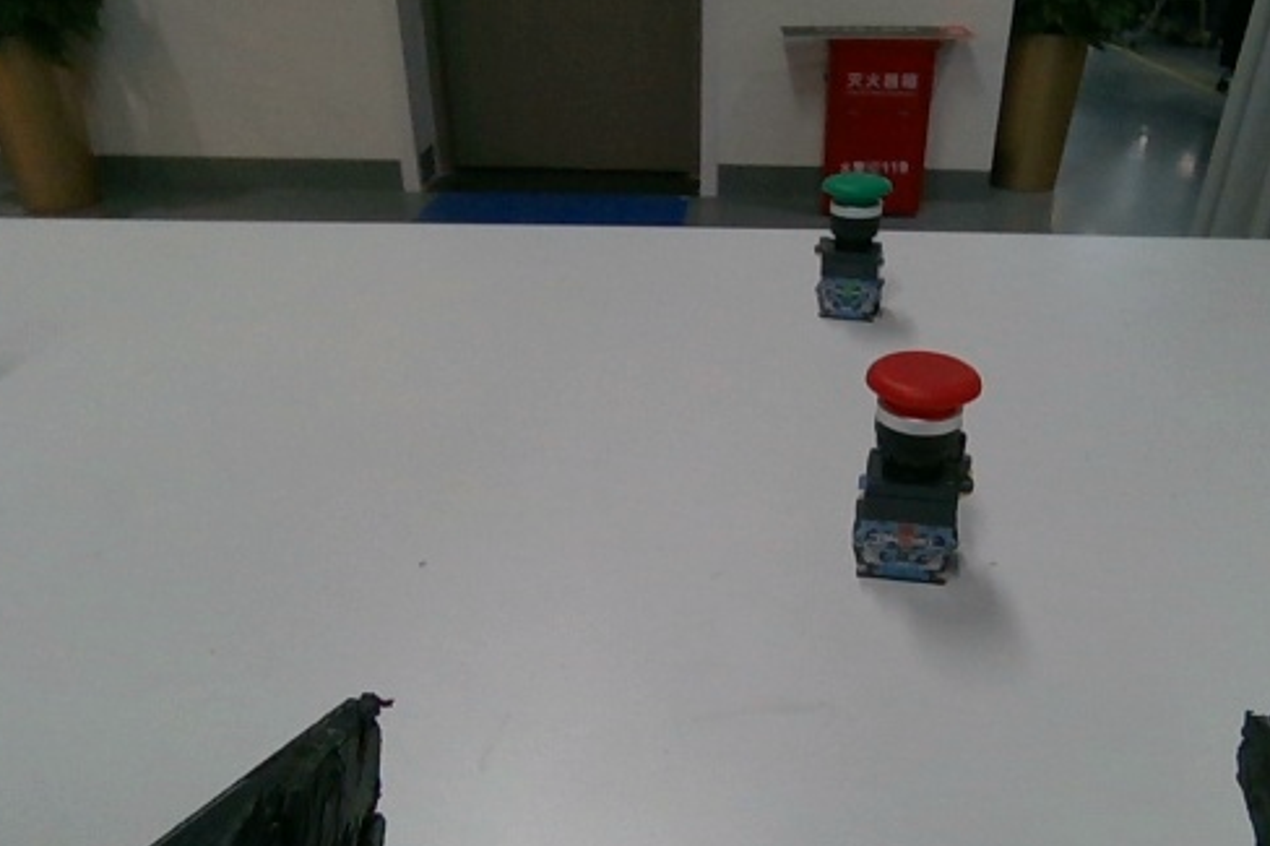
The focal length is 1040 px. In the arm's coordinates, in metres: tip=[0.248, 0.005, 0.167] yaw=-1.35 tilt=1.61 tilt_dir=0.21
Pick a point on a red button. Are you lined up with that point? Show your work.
Red button: pixel (919, 467)
Going straight down, the gripper lands: below the picture
Offset right in the picture ≈ 0.059 m
Offset up in the picture ≈ 0.232 m
Picture right, in the arm's axes = (cos(yaw), sin(yaw)) = (cos(-1.35), sin(-1.35)) = (0.219, -0.976)
Picture up, in the arm's axes = (-sin(yaw), cos(yaw)) = (0.976, 0.219)
Move = offset right × picture right + offset up × picture up = 0.059 × (0.219, -0.976) + 0.232 × (0.976, 0.219) = (0.239, -0.007) m
New position = tip + move = (0.248, 0.005) + (0.239, -0.007) = (0.487, -0.002) m
Distance to move = √(0.239² + (-0.007)²) = 0.239 m
Lined up (within 0.02 m)? 0.239 ≥ 0.02, so no
